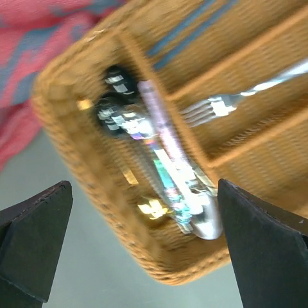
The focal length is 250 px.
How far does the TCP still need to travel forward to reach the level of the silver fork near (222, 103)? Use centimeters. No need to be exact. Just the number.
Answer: 16
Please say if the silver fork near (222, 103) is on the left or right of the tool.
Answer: right
